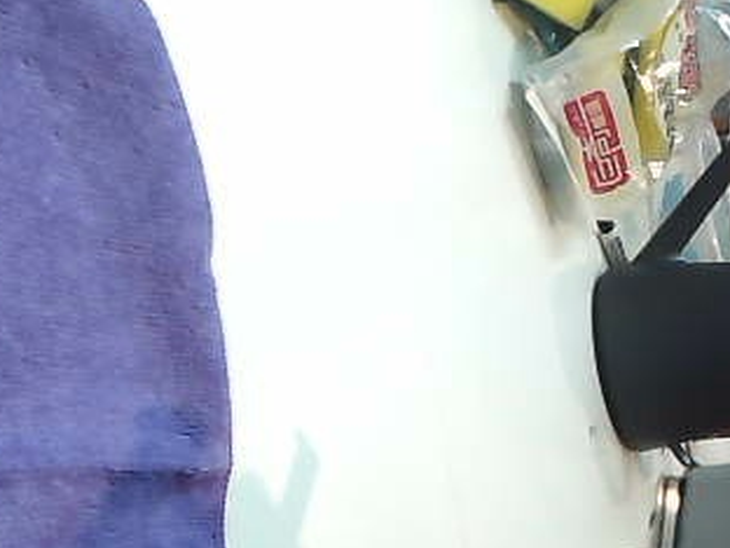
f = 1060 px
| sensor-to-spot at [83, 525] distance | 293 millimetres. |
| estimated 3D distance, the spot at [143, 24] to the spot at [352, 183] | 151 millimetres. |
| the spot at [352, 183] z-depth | 485 millimetres. |
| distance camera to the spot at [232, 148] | 403 millimetres. |
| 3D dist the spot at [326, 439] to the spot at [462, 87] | 284 millimetres. |
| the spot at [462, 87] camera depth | 633 millimetres. |
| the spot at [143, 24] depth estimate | 356 millimetres. |
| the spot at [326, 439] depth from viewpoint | 421 millimetres. |
